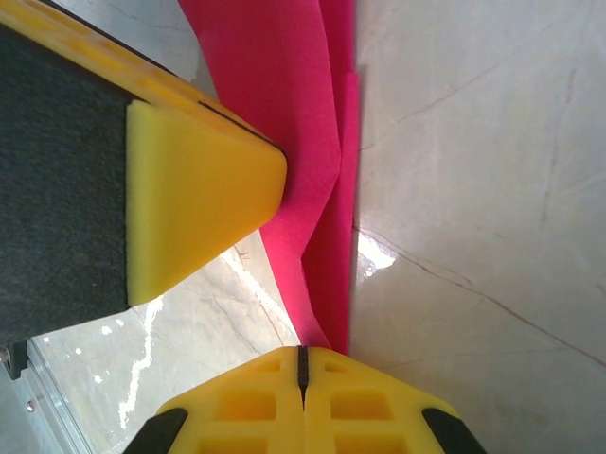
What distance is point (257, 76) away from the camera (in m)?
0.086

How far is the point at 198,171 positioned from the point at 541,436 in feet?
0.248

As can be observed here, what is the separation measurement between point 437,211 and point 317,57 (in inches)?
1.53

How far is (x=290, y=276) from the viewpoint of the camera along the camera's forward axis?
0.303ft

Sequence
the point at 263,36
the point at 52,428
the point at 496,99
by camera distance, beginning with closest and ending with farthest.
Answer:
the point at 496,99, the point at 263,36, the point at 52,428

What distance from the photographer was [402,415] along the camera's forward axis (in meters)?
0.061

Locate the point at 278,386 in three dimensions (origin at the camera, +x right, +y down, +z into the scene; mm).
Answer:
(-4, 30, 70)

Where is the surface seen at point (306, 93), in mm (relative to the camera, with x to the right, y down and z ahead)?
(2, -29, 78)

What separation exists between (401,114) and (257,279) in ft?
0.193

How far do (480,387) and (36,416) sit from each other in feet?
1.289

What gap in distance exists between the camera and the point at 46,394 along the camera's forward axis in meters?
0.293

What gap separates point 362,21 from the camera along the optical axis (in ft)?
0.228

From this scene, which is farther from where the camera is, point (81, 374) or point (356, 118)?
point (81, 374)

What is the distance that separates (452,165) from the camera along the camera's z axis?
65 millimetres

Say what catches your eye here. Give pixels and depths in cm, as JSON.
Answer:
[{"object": "paper", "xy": [303, 142], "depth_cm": 8.1}]

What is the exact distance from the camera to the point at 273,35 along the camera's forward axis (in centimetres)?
8.0

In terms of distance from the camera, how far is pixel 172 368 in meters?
0.149
